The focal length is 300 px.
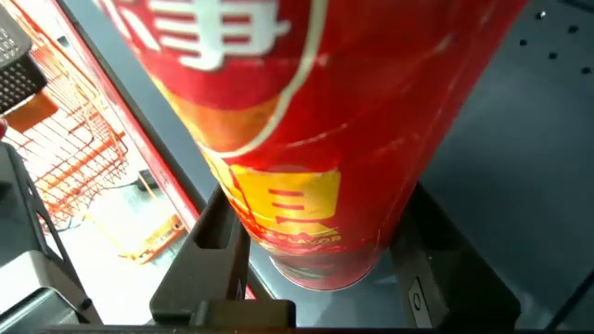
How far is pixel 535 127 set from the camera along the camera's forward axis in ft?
0.79

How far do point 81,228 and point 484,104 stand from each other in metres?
1.46

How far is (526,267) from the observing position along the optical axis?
7.55 inches

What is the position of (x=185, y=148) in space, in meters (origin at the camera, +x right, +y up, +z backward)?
(-0.106, 0.015, -0.289)

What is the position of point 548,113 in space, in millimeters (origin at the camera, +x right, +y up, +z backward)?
(200, 41, -242)

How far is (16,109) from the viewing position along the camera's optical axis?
54.1cm

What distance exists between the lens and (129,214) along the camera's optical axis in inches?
47.82

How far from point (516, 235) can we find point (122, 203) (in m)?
1.35

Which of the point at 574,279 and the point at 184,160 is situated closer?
the point at 574,279

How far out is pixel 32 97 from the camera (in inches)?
21.65

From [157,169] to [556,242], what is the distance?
12.12 inches

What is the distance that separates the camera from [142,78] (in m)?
0.35

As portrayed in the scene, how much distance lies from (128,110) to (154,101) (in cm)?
2.8

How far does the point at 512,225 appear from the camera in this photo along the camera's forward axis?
0.20m

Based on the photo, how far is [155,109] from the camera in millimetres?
321

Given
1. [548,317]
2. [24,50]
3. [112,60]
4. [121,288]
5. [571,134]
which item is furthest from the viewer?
[121,288]

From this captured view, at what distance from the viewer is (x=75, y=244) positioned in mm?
1210

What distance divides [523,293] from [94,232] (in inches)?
55.69

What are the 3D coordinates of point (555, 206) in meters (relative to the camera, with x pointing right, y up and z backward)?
(0.177, -0.029, -0.208)

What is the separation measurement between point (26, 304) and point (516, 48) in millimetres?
517

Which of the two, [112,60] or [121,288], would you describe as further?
[121,288]

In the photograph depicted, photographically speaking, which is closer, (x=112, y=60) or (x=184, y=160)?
(x=184, y=160)

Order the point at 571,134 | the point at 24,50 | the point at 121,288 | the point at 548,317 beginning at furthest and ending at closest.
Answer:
the point at 121,288, the point at 24,50, the point at 571,134, the point at 548,317
